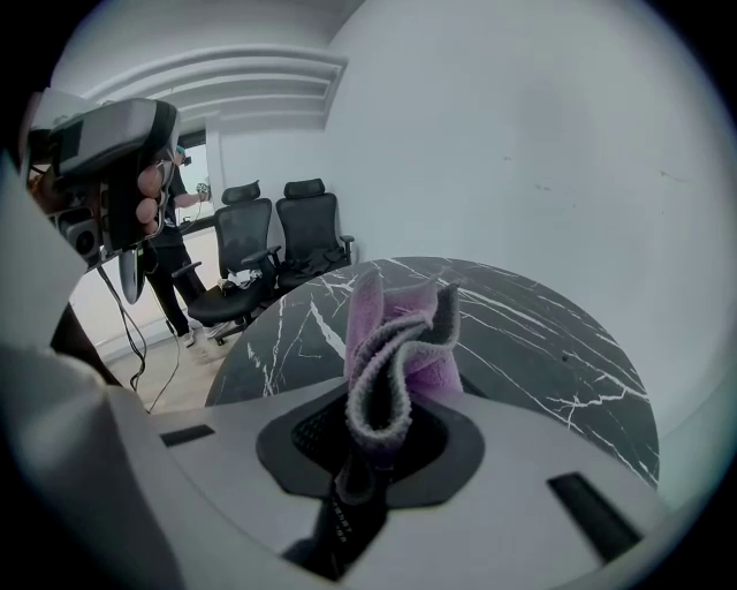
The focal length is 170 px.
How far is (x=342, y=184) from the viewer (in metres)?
1.252

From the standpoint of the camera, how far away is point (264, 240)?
1.077 meters

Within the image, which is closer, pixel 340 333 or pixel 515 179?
pixel 340 333

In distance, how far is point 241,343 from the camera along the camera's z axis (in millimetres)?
252

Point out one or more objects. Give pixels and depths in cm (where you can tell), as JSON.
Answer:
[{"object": "black marble worktop", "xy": [529, 327], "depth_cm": 26.8}, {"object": "purple cloth", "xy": [396, 340]}]

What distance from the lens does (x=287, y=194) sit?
1245mm

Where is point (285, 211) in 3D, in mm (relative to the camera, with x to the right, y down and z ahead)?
(-721, -670, 1270)

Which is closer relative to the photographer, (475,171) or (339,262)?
(475,171)

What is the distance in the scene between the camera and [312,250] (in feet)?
4.512

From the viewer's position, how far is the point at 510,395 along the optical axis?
168mm

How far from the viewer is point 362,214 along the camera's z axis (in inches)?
45.64

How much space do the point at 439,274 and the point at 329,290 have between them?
0.302m

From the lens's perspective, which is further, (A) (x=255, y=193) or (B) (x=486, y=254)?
(A) (x=255, y=193)

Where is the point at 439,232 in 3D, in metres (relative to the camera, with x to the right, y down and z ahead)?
(0.292, -0.267, 0.716)

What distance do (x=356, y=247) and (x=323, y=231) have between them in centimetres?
32.3

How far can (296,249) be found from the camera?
1344 millimetres

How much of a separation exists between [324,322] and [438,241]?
637 millimetres

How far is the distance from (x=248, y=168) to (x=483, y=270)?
172.5cm
